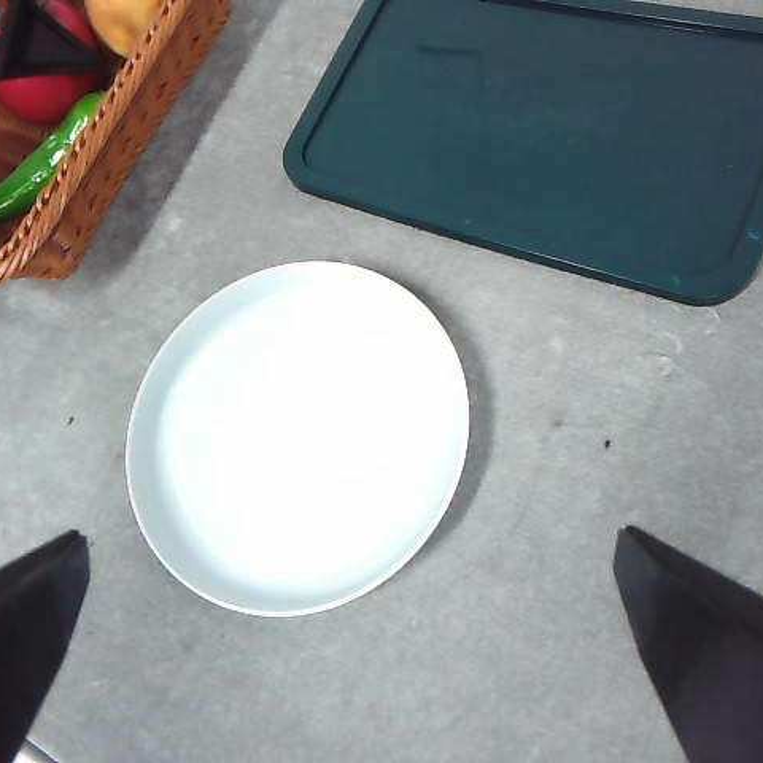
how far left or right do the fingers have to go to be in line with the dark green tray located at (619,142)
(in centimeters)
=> 14.3 cm to the right
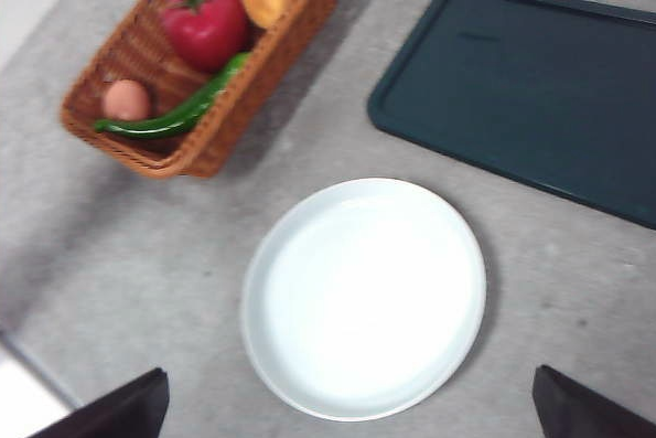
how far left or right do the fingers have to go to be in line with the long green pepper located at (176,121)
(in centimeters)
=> 15.4 cm to the left
